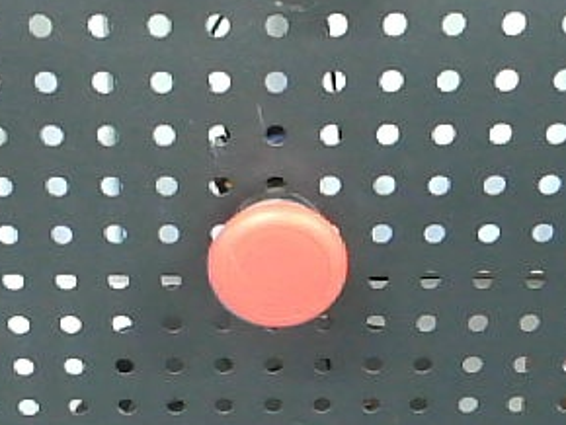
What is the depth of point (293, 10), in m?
0.26
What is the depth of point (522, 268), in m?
0.29
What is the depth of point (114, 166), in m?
0.28
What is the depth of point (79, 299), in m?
0.29
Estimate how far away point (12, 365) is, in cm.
30.4
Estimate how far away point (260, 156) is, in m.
0.27
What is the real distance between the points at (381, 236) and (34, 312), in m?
0.11
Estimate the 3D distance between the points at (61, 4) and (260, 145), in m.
0.07
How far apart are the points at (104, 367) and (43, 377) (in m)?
0.02
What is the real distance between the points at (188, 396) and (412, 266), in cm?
8.4
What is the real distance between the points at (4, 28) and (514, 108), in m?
0.14
